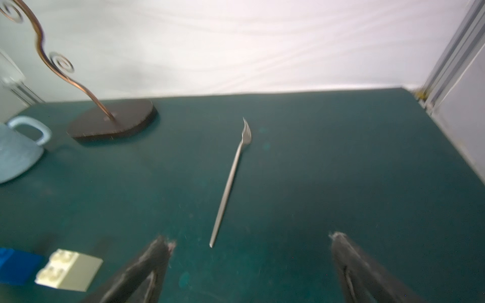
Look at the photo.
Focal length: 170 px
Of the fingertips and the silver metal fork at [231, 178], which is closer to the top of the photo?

The silver metal fork at [231, 178] is closer to the top edge than the fingertips.

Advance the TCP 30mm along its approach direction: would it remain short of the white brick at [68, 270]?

Yes.

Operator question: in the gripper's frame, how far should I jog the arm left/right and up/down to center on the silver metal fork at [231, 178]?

The alignment correction needed for the silver metal fork at [231, 178] in the gripper's own frame is 0.028m left and 0.085m down.

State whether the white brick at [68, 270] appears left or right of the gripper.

Compared with the jaws, the white brick at [68, 270] is off to the left.

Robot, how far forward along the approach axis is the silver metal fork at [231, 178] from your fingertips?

Counting only the direction the gripper points, the silver metal fork at [231, 178] is ahead of the jaw tips by 0.180m.

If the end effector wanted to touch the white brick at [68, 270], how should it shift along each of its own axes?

Measured from the fingertips in gripper coordinates, the white brick at [68, 270] lies 0.217m left, 0.126m down and 0.060m forward.

